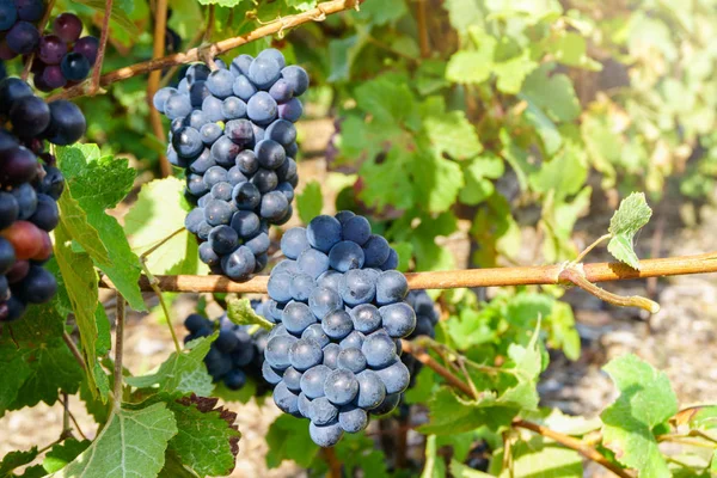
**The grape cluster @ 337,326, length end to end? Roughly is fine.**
around 101 mm

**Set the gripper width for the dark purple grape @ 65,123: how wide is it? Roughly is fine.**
around 14 mm

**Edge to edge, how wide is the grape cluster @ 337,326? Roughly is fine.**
around 59 mm

